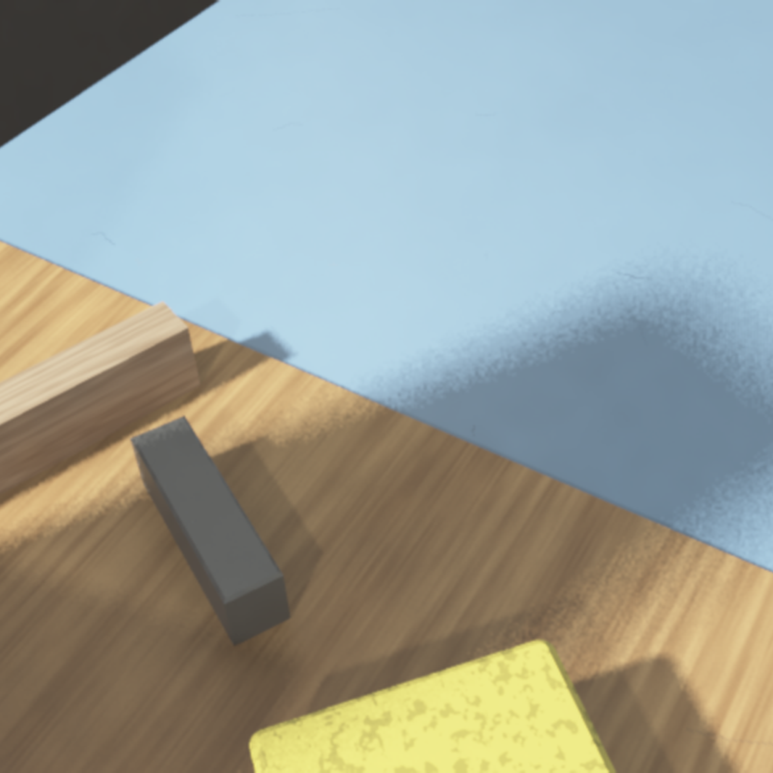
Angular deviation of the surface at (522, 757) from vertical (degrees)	90 deg
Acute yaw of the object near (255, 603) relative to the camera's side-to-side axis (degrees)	60 deg
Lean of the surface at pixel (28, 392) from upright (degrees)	90 deg
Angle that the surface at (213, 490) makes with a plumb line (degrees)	90 deg
